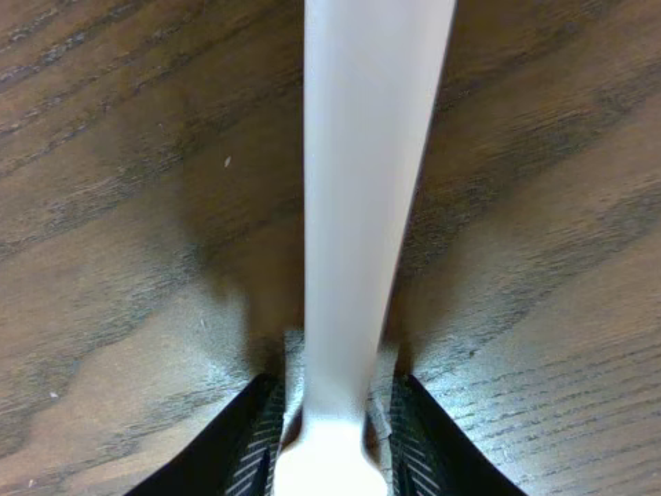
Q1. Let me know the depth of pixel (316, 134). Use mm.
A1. 76 mm

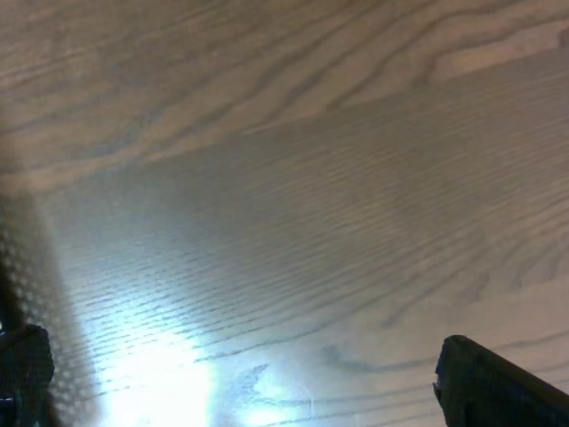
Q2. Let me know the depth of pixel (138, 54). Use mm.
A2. 282 mm

